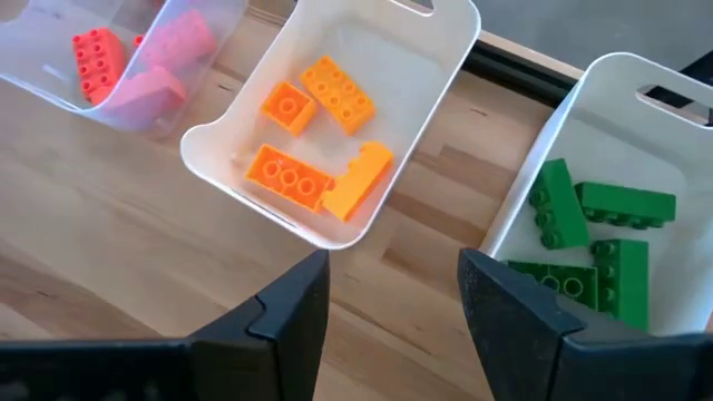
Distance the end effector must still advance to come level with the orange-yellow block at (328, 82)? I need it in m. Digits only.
0.223
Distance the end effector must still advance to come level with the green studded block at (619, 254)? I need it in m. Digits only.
0.129
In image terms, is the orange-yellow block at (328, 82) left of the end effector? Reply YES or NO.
YES
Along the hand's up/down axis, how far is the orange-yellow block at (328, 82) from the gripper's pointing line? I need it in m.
up 0.042
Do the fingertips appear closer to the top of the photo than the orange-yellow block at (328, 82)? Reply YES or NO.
NO
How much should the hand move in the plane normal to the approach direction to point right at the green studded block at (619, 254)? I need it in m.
right 0.171, then down 0.069
